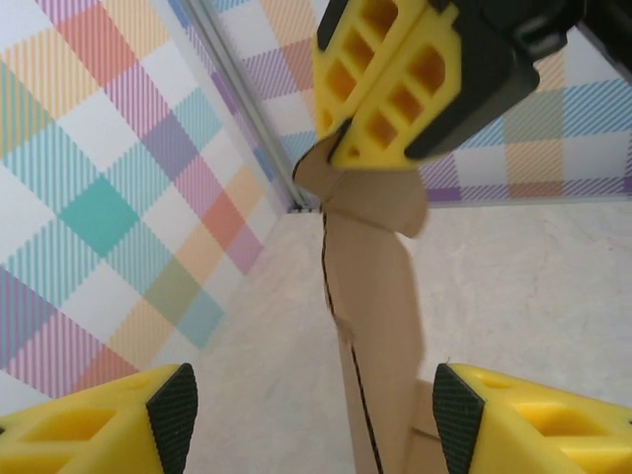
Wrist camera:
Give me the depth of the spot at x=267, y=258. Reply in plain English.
Estimated at 829 mm.
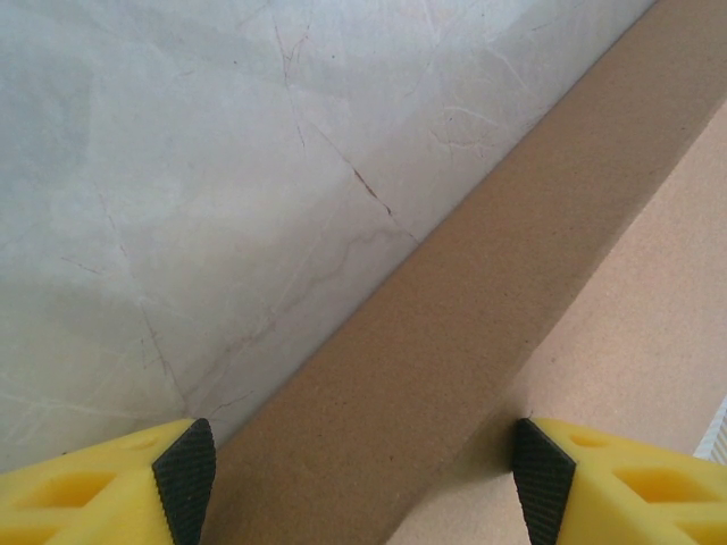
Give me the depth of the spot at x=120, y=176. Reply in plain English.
Estimated at 79 mm.
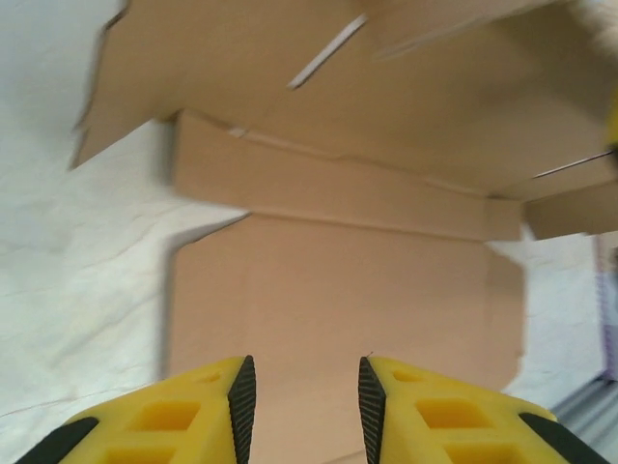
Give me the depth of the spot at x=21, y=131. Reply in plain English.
Estimated at 166 mm.
